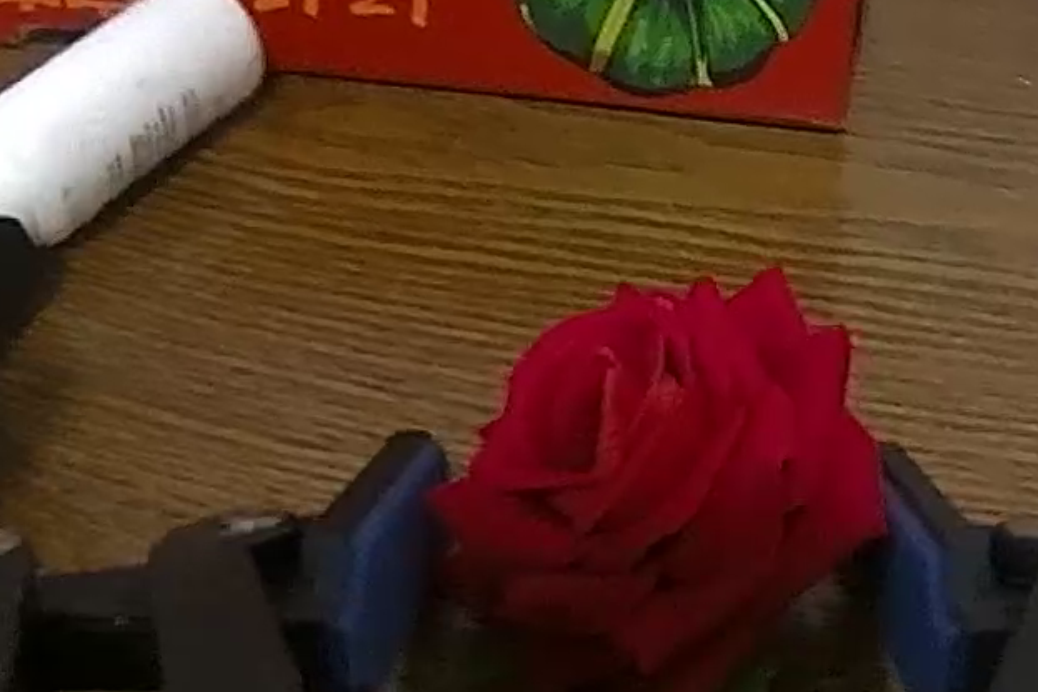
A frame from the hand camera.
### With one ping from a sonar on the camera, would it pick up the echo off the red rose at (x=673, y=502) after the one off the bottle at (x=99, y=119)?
no

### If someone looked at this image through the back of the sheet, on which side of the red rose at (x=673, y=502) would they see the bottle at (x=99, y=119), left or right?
right

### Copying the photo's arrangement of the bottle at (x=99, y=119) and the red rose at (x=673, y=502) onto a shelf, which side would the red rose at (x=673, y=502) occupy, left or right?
right

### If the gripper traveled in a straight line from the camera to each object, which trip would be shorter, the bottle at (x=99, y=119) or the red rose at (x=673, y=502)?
the red rose

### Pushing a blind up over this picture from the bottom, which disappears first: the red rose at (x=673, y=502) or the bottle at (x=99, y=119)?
the red rose

